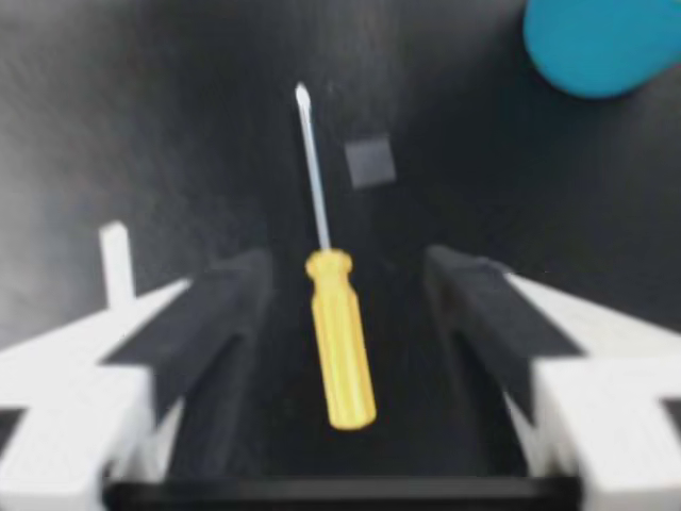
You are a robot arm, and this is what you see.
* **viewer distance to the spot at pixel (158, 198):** 28.5 centimeters
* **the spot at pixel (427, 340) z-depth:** 28.1 centimeters
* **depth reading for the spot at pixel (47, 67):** 29.2 centimeters
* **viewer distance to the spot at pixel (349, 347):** 26.9 centimeters
